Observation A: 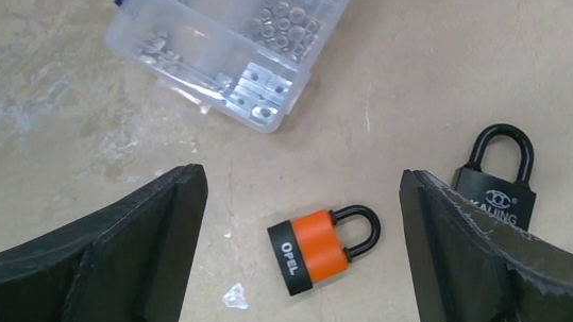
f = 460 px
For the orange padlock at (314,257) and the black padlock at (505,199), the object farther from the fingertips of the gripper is the black padlock.
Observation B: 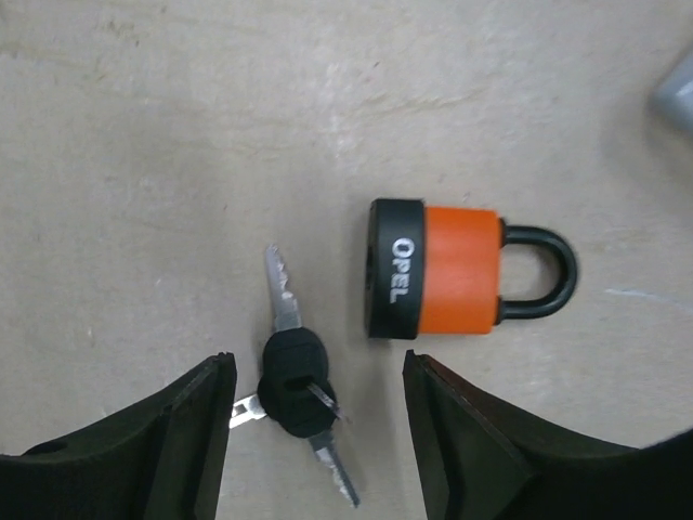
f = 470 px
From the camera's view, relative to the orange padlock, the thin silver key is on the left.
